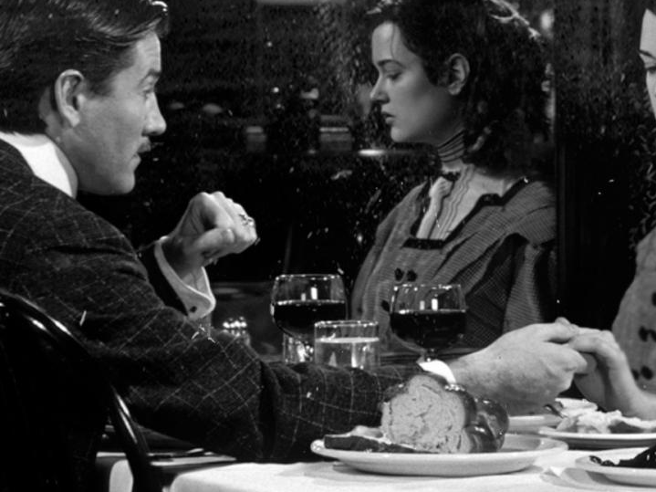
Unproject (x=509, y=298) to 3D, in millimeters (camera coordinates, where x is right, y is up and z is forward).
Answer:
(393, -113, 6194)

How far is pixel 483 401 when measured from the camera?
388 cm

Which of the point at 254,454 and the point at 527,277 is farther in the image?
the point at 527,277

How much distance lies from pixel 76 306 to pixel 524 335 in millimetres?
861

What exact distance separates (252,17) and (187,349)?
238cm

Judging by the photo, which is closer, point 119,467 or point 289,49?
point 119,467

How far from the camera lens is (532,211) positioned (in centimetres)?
621

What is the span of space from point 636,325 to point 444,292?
141 centimetres

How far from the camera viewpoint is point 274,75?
19.8 ft

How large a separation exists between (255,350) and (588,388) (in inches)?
27.5

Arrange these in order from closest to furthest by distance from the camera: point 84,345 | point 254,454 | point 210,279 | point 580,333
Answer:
point 84,345, point 254,454, point 580,333, point 210,279

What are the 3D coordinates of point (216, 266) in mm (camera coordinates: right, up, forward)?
(-231, -42, 5930)

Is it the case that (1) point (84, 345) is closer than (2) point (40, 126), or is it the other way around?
(1) point (84, 345)

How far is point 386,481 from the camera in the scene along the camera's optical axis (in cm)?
356

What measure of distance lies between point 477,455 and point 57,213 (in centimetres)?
62

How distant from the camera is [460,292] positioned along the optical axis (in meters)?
4.66

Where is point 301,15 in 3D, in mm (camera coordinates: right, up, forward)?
(-56, 486, 6048)

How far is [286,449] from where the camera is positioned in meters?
3.91

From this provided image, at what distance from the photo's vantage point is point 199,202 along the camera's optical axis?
565cm

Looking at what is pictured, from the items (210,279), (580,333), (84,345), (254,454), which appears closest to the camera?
(84,345)

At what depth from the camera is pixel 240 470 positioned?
3803mm

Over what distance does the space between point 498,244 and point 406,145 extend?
29 cm

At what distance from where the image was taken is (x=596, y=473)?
3.59 m
